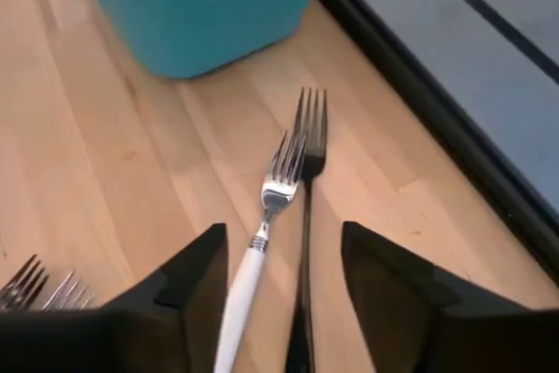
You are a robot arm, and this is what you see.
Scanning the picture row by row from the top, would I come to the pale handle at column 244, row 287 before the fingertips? No.
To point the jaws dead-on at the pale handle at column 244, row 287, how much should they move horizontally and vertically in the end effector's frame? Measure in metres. Move 0.014 metres to the left and 0.084 metres down.
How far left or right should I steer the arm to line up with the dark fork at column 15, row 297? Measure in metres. It comes to 0.160 metres to the left.
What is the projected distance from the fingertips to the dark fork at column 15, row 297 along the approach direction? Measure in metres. 0.084 metres.
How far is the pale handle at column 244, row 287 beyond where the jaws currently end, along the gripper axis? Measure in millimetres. About 88 millimetres, forward only.
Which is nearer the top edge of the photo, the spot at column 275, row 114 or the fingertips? The spot at column 275, row 114 is closer to the top edge than the fingertips.
